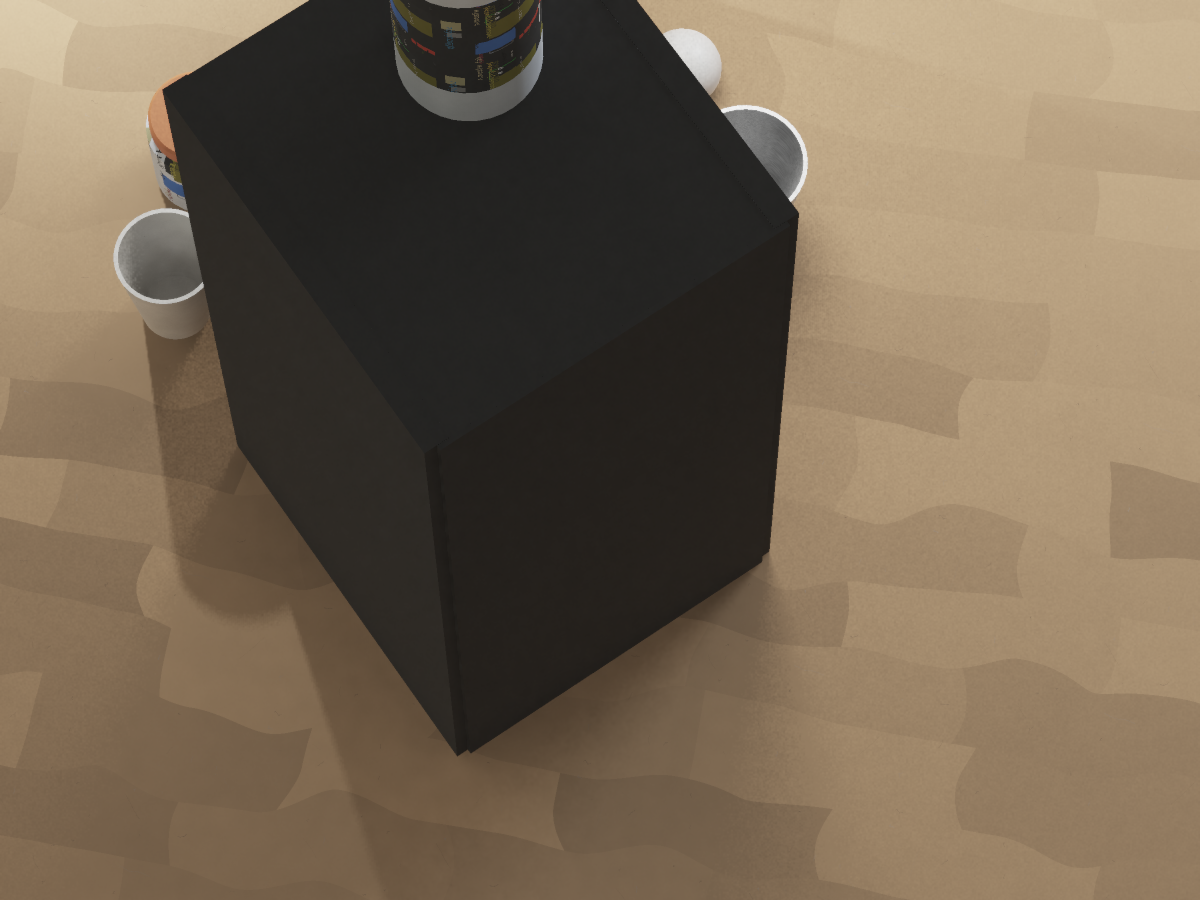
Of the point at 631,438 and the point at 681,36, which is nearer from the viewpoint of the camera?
the point at 631,438

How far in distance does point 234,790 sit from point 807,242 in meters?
0.575

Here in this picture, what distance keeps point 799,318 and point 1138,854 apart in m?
0.458

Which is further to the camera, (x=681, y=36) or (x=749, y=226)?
(x=681, y=36)

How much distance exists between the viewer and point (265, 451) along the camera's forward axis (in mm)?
3366

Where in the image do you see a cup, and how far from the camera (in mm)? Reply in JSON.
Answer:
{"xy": [163, 272], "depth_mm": 3502}

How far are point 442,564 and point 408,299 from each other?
8.86 inches

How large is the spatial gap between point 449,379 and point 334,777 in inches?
24.37

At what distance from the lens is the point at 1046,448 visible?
346.6 cm

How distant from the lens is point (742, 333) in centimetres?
298.1

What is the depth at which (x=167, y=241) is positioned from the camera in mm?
3466

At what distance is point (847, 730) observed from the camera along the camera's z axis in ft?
11.136

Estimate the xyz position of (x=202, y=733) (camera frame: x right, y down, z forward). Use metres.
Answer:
(-0.276, 0.197, 3.395)

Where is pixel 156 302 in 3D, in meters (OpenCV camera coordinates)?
(-0.309, -0.103, 3.405)

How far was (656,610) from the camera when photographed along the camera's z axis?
11.074 ft

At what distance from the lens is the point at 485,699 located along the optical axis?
10.830 feet

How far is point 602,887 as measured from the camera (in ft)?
11.010

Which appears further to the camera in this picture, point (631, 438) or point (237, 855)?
point (237, 855)
